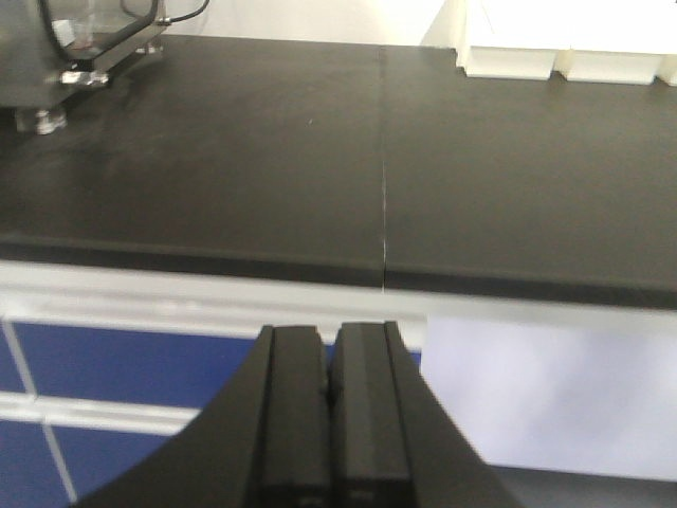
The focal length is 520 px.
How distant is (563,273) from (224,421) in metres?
0.381

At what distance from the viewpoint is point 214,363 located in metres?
0.505

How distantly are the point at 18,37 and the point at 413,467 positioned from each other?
2.105 feet

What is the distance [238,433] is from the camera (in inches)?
3.10

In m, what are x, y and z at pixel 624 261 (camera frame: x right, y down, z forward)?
(0.240, 0.025, 0.423)

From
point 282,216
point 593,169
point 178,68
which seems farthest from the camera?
point 178,68

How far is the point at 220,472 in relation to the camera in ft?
0.225

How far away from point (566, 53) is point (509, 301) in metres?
0.579

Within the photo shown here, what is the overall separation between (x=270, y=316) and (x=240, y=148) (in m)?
0.220

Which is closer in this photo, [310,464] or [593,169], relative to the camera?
[310,464]

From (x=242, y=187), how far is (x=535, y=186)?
293 millimetres

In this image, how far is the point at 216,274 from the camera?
1.411ft

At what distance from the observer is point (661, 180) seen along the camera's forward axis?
21.79 inches

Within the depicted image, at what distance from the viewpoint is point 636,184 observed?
54.2 cm

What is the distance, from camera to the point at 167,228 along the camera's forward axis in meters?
0.450

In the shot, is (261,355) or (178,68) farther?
(178,68)

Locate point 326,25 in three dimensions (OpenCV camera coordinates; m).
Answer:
(-0.001, -0.405, 1.031)

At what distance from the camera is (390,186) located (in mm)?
521

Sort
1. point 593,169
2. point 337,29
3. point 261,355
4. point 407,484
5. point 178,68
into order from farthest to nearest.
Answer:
point 337,29 > point 178,68 > point 593,169 > point 261,355 > point 407,484

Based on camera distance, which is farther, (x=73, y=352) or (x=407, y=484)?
(x=73, y=352)

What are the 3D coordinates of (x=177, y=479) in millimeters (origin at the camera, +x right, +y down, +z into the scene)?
(-19, 32, 67)

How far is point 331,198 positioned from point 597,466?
0.896 meters

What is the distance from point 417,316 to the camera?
1.421 feet
